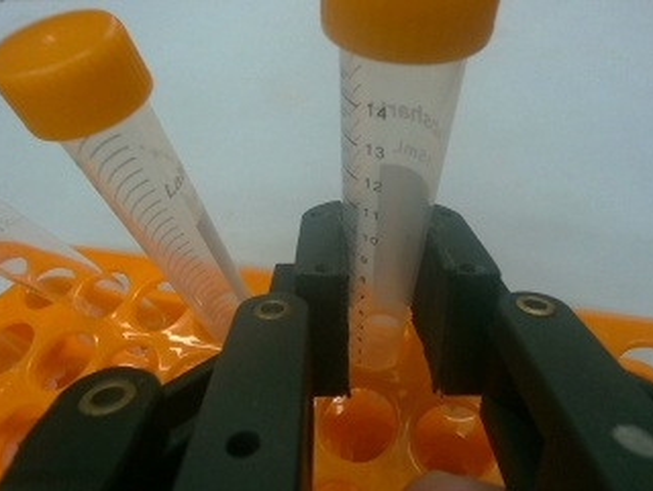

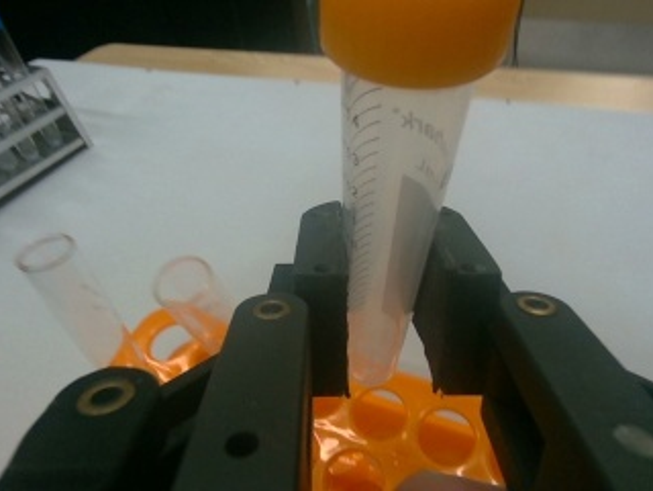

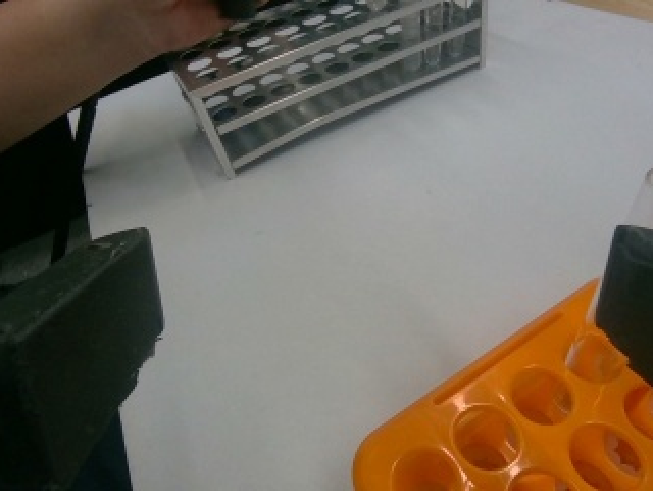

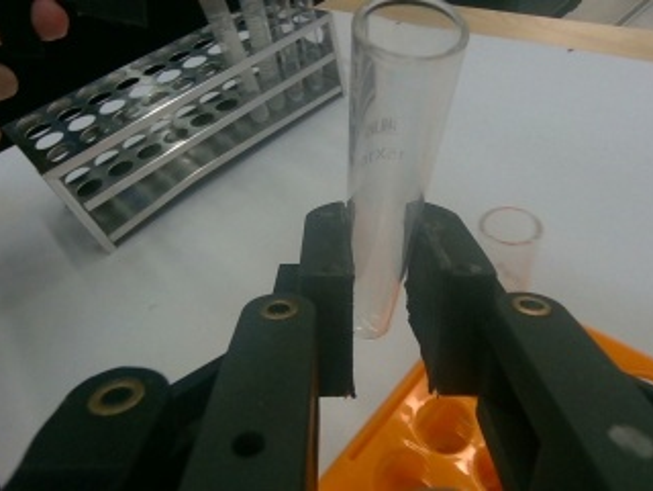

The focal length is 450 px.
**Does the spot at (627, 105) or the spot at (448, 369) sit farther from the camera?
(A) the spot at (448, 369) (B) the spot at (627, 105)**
B

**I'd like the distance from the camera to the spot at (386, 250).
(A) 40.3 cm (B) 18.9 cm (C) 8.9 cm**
C

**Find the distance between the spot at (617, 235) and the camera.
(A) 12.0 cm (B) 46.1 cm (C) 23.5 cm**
C

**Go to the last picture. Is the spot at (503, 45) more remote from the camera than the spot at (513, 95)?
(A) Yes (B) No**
A

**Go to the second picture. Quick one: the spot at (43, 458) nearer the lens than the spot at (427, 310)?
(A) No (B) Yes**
B

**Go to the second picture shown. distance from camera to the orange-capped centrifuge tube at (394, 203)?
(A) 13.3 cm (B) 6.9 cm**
B

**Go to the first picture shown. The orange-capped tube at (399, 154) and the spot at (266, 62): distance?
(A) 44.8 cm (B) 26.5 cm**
B

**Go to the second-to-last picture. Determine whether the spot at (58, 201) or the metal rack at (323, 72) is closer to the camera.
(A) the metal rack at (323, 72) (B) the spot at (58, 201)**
A

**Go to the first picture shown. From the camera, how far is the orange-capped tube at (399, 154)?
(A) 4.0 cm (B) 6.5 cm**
B

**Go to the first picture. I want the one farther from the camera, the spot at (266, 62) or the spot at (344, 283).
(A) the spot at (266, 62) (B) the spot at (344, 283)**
A

